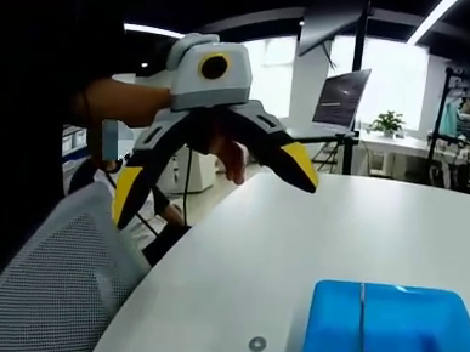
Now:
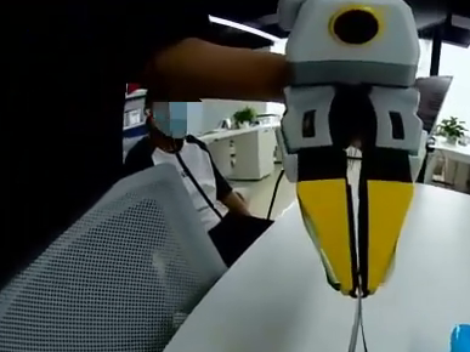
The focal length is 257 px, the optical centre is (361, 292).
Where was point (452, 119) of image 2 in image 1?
[389, 113]
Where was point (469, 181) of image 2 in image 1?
[407, 172]
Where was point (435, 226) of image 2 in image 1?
[344, 210]
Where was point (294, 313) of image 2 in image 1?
[201, 296]
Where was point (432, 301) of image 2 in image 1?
[326, 272]
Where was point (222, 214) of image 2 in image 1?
[158, 229]
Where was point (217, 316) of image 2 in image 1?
[143, 306]
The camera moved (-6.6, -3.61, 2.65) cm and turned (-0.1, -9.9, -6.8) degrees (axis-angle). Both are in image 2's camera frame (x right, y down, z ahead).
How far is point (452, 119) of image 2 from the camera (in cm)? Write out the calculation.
Same point in image 1: (389, 113)
Lens distortion: too large to triangulate
Depth: about 243.6 cm
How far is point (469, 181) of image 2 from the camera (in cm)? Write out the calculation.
Same point in image 1: (407, 172)
Lens distortion: too large to triangulate
Depth: about 247.4 cm
